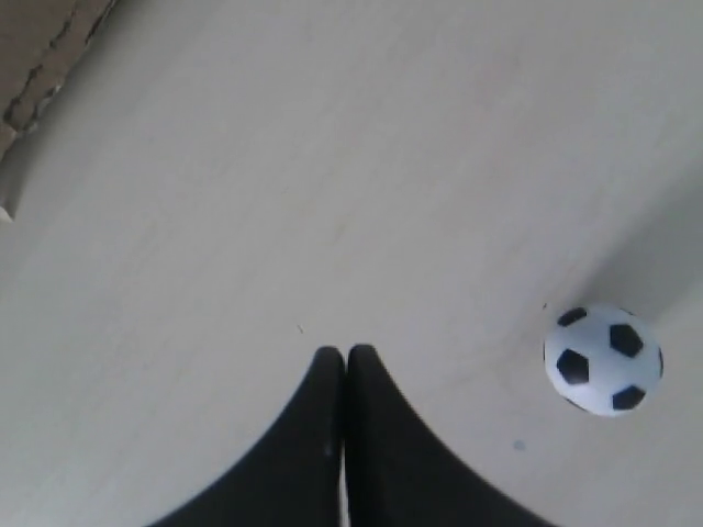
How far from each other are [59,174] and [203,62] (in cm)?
6.8

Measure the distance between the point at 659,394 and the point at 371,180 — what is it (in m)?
0.133

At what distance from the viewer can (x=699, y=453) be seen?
0.671 feet

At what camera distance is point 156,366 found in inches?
8.34

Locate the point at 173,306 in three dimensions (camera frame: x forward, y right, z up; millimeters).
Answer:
(208, -68, -25)

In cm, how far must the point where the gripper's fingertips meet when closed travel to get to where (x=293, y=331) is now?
8.9

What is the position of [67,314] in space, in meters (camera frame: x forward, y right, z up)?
(0.210, -0.109, -0.028)

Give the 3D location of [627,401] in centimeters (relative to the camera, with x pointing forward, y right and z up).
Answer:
(16.7, 8.5, -4.9)

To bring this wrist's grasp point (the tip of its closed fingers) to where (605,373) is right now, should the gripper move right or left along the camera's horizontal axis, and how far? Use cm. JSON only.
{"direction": "right", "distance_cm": 7.8}

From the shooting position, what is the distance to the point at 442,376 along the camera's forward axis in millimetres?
206

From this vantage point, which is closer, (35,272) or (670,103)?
(670,103)

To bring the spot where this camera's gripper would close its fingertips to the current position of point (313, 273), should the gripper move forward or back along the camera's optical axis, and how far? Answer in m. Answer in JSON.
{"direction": "forward", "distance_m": 0.083}

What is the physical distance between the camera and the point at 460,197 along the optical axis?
0.195 meters

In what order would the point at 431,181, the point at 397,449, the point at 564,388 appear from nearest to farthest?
1. the point at 397,449
2. the point at 564,388
3. the point at 431,181

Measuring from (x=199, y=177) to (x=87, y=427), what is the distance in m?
0.111

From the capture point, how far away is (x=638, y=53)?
0.606 feet

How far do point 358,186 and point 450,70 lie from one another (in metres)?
0.051

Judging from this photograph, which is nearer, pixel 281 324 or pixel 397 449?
pixel 397 449

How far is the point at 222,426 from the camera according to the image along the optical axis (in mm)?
214

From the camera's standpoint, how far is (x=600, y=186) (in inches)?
7.56

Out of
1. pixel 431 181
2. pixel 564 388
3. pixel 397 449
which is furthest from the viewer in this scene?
pixel 431 181

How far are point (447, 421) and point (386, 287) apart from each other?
0.057 meters

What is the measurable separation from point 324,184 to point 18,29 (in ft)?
0.367

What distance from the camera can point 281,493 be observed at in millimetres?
65

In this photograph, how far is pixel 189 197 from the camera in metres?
0.201

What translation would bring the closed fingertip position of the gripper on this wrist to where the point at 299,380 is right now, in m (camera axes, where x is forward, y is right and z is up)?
(0.089, -0.019, -0.022)

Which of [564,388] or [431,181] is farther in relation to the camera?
[431,181]
